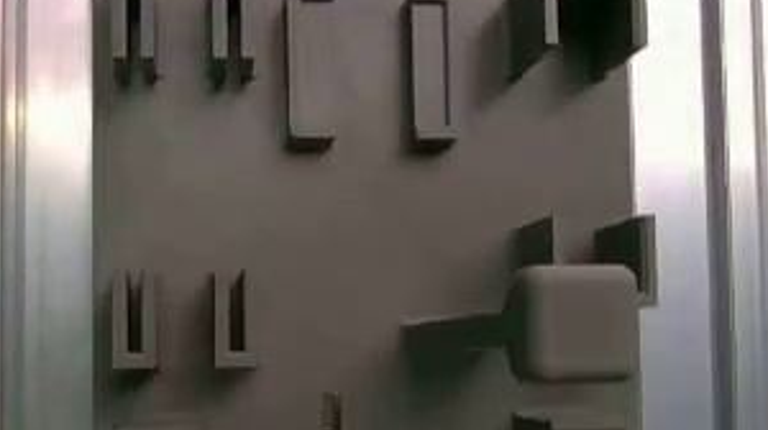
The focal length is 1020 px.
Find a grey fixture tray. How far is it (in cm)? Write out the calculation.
Pixel: (364, 180)
Endpoints: (94, 241), (650, 237)
Apparent size = sqrt((650 - 94)**2 + (241 - 237)**2) = 556 px
Physical size ~ 19.9 cm
Depth = focal length * physical size / apparent size = 1020 * 19.9 / 556 = 36.5 cm
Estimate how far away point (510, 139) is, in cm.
38.9
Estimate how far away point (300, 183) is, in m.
0.382
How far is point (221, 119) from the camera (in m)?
0.381
